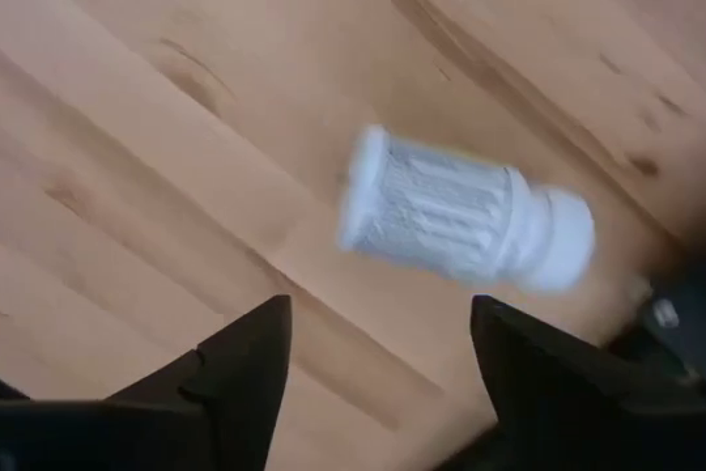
Suppose a robot drags the white cap at (560,267) a little to the right. Relative to the image, is that away from the centre or toward the centre? away from the centre
If a laser dot intended for the white cap at (560,267) fell on the small white bottle at (446,213), would the dot be off to the left or right of where it should be? left
